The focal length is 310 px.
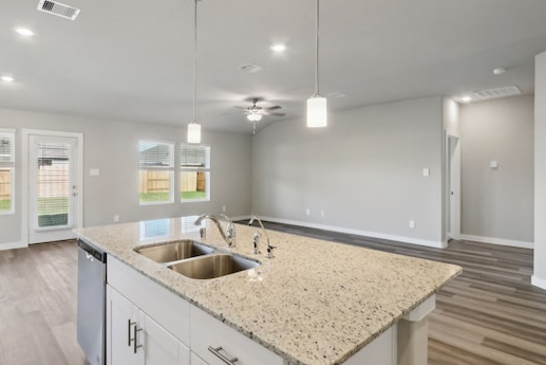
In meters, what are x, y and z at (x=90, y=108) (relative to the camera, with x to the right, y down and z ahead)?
(-3.33, -1.34, 5.43)

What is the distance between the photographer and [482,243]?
6.04 m

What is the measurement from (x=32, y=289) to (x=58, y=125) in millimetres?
3361

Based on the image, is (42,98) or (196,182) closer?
(42,98)

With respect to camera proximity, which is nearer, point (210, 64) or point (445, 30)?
point (445, 30)

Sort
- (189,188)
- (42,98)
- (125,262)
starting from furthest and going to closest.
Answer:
(189,188) > (42,98) > (125,262)

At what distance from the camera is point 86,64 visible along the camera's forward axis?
141 inches

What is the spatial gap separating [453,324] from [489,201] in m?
3.99

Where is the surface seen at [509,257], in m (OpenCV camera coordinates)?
(3.61, 1.15, 5.15)

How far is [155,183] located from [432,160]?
18.6ft

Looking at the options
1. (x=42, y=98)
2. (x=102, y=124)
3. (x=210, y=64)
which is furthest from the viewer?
(x=102, y=124)

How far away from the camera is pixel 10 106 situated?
494cm

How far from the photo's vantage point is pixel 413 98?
578 cm

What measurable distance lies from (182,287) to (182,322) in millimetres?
144

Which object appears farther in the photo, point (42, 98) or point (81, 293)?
point (42, 98)

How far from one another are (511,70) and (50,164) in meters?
7.45

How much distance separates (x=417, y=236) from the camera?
19.2ft

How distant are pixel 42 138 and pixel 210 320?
19.7 ft

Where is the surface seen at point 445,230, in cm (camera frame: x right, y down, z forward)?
(296, 82, 571)

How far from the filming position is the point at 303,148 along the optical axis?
7.57 meters

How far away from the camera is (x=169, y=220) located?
9.81 ft

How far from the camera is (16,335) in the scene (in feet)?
8.24

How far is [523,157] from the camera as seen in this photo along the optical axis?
5.73 m
